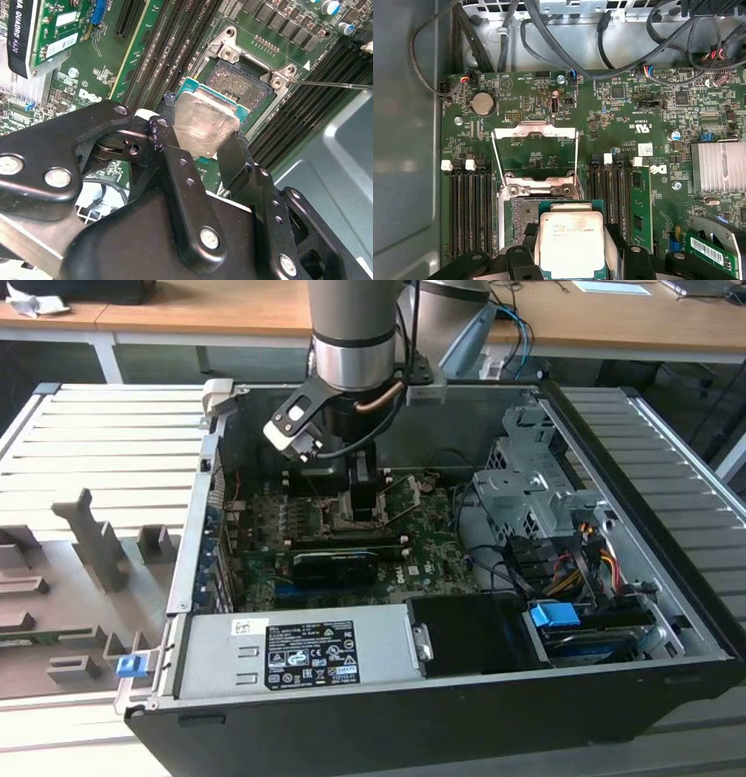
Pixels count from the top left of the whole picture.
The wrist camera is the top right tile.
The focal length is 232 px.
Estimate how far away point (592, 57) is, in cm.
22.6
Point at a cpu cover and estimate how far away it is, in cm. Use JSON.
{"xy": [534, 130], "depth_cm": 20.9}
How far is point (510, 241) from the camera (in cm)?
20.1
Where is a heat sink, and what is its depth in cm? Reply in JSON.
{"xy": [720, 166], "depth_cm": 19.4}
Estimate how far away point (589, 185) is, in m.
0.205
